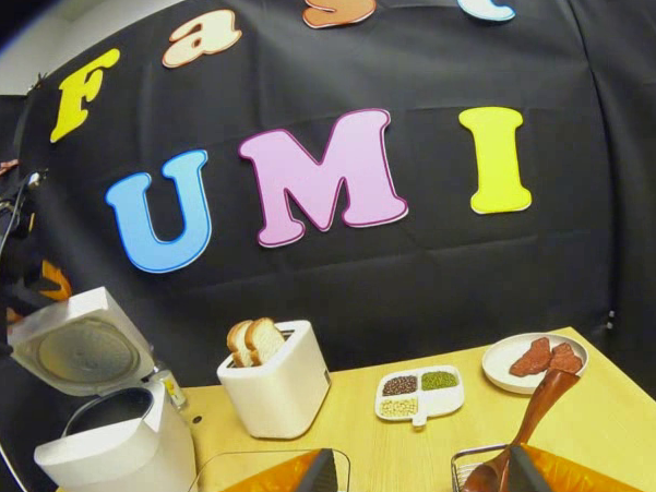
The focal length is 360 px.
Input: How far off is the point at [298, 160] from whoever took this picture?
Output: About 0.799 m.
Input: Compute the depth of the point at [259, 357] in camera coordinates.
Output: About 0.538 m.
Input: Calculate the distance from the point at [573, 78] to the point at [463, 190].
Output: About 0.582 m.
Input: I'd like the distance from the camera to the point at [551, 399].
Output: About 0.240 m.
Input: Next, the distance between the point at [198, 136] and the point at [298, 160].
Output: About 0.282 m.
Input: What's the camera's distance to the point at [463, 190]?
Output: About 0.786 m.
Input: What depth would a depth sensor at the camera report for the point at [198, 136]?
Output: About 0.807 m.
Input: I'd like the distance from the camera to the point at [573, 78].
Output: About 0.742 m.
